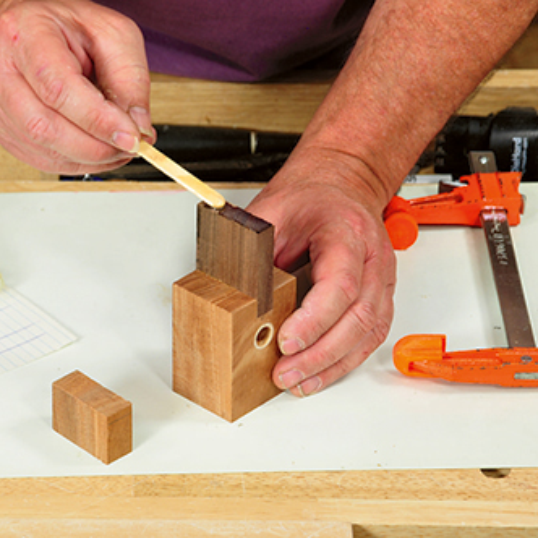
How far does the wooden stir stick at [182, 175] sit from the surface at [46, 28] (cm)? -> About 12.6 centimetres, straight-line.
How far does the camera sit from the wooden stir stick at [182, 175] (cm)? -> 80.2 centimetres or so.
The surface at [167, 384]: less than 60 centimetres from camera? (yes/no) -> no
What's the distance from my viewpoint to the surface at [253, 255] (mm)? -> Roughly 788 millimetres from the viewpoint.
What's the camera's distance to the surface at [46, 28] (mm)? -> That's 841 millimetres.
